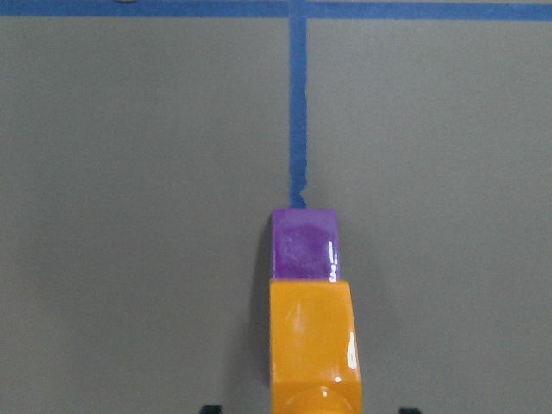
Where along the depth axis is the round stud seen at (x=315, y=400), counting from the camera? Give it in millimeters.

~136 mm

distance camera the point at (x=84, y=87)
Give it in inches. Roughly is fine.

~8 in

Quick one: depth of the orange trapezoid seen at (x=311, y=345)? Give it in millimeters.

~147 mm

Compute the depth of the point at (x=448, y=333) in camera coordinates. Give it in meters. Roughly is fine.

~0.21 m

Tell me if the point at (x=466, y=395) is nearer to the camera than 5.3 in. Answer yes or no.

no

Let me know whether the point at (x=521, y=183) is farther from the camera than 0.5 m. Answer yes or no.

no

